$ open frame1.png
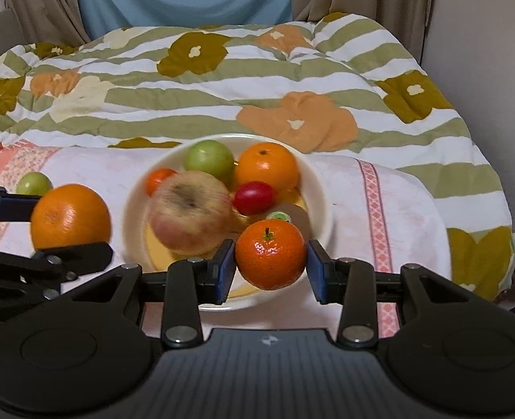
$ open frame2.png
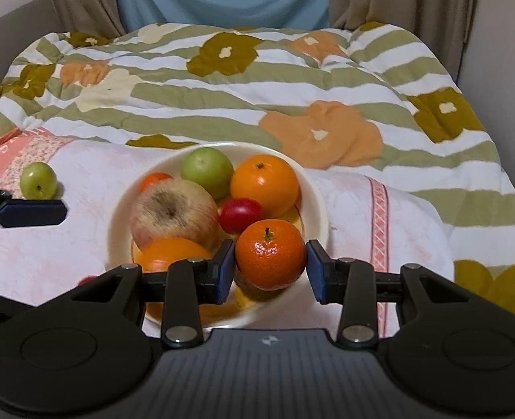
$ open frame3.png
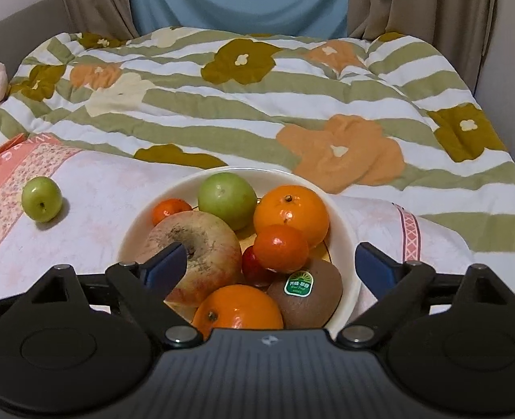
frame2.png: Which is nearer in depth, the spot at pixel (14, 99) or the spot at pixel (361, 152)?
The spot at pixel (361, 152).

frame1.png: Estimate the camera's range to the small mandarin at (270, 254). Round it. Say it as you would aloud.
Five inches.

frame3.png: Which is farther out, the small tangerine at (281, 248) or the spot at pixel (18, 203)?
The spot at pixel (18, 203).

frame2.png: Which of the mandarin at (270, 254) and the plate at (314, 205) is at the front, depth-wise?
The mandarin.

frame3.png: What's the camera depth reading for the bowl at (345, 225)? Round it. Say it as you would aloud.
Ten inches.

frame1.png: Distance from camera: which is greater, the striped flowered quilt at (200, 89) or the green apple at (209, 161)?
The striped flowered quilt.

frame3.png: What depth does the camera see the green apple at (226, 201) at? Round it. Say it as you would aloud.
Ten inches.

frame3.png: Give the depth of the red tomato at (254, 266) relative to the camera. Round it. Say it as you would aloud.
Eight inches.

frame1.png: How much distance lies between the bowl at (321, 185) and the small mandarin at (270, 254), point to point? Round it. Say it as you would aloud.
Seven inches.

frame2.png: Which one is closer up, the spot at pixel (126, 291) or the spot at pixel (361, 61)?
The spot at pixel (126, 291).

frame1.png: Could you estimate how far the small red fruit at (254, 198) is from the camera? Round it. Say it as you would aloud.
Ten inches.

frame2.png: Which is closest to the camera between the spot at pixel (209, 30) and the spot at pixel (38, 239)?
The spot at pixel (38, 239).

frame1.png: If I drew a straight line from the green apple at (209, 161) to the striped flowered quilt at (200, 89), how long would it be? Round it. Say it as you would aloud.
Twenty-three inches.

